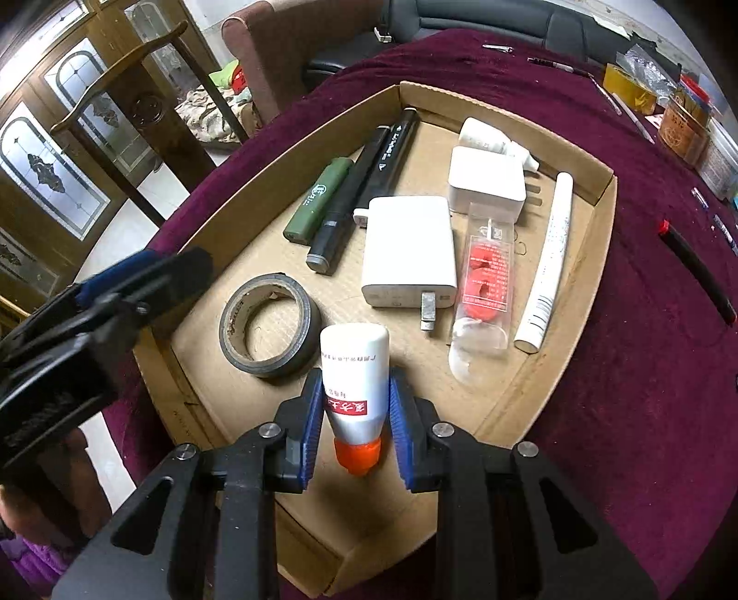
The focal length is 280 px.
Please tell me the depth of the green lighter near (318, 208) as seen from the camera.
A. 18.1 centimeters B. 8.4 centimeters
A
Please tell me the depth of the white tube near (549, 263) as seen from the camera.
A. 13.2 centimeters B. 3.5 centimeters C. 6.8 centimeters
A
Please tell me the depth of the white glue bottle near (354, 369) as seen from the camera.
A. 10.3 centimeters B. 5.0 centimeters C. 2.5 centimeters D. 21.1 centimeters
A
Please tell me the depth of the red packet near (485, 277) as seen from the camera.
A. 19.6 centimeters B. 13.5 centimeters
B
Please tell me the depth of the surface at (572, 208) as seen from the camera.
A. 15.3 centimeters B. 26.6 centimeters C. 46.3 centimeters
A
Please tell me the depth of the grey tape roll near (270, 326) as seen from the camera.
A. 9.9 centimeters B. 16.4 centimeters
B
